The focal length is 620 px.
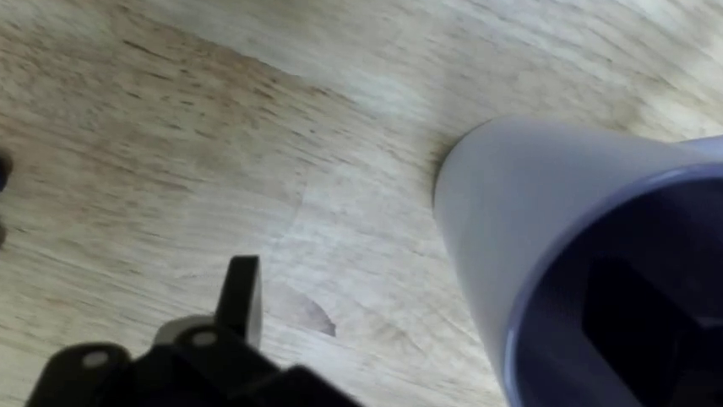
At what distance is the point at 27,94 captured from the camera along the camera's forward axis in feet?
0.788

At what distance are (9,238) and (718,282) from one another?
26.4cm

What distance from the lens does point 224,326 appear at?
12.1cm

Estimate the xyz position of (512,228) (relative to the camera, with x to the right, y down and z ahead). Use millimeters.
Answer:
(38, 6, 160)

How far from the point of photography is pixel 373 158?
0.845 feet

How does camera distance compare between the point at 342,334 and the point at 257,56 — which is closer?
the point at 257,56

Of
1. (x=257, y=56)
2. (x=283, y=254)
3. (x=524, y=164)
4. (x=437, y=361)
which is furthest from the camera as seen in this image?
(x=437, y=361)

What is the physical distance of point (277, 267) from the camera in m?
0.269

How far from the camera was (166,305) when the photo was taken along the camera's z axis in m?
0.270

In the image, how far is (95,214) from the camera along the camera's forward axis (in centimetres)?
25.6

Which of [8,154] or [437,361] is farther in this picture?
[437,361]

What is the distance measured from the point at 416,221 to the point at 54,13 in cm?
16.8

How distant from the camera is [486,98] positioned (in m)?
0.254

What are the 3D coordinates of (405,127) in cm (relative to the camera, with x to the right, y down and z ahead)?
(1.8, -3.1, 25.5)

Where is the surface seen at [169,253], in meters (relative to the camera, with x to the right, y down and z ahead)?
(-0.084, 0.022, 0.263)

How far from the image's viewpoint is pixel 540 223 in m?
0.148

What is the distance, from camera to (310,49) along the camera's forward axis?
24.3 centimetres

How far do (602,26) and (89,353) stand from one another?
223 millimetres

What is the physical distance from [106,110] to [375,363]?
6.37 inches

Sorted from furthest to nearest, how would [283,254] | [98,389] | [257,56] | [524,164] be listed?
[283,254]
[257,56]
[524,164]
[98,389]

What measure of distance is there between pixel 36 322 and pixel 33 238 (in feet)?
0.133

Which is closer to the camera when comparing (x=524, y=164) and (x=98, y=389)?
(x=98, y=389)

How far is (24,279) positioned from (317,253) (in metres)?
0.130
